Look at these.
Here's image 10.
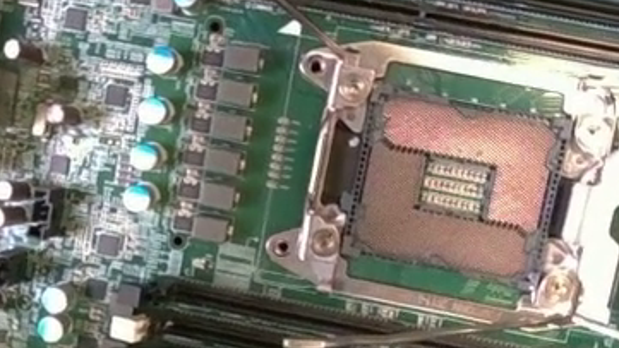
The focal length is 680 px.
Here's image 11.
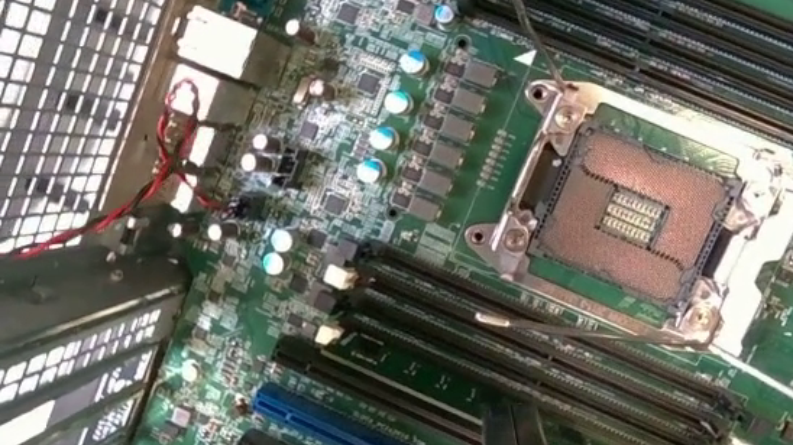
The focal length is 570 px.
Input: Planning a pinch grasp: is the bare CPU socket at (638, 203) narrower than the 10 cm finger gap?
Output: yes
